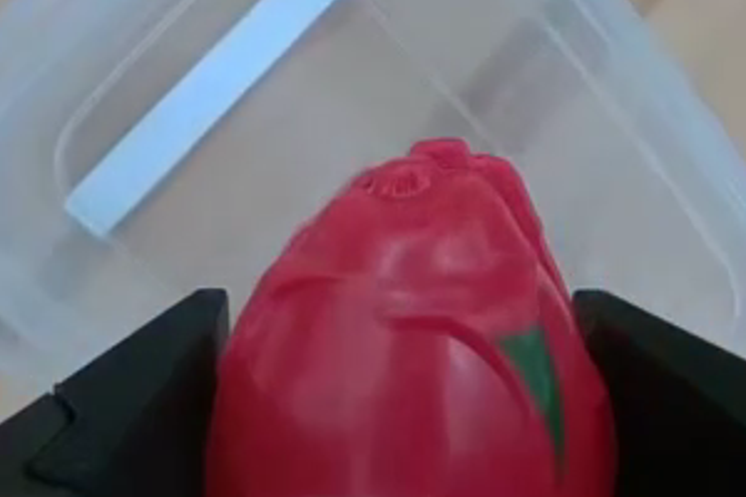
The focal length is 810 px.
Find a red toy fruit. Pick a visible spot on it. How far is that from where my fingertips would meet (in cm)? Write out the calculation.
Where the fingertips would meet: at (412, 334), depth ~ 11.0 cm
Red toy fruit: at (416, 451), depth ~ 7.6 cm
Forward = object depth - fingertip depth = 7.6 - 11.0 = -3.4 cm
Right of the fingertips ~ -0.3 cm
Down from the fingertips ~ 0.5 cm
Straight-line distance = sqrt(forward**2 + right**2 + down**2) = sqrt((-3.4)**2 + (-0.3)**2 + 0.5**2) = 3.4 cm
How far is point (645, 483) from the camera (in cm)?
8.6
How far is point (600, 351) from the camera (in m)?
0.095
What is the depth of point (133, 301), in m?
0.184
